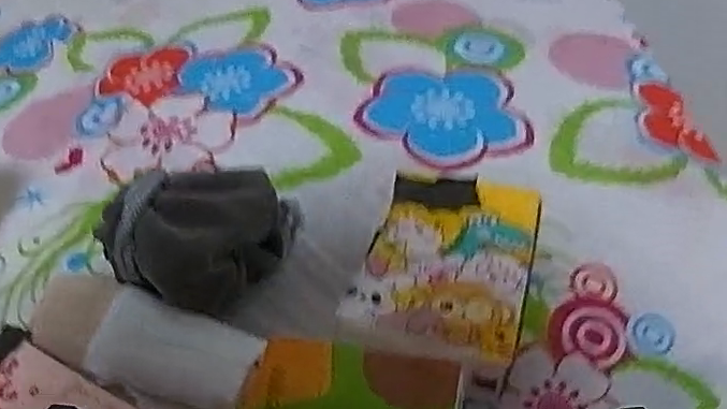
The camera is 17 centimeters above the tabletop.
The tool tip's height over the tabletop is 5 centimeters.
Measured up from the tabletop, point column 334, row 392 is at 3 centimeters.
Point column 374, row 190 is 0 centimeters above the tabletop.
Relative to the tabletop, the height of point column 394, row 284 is 2 centimeters.
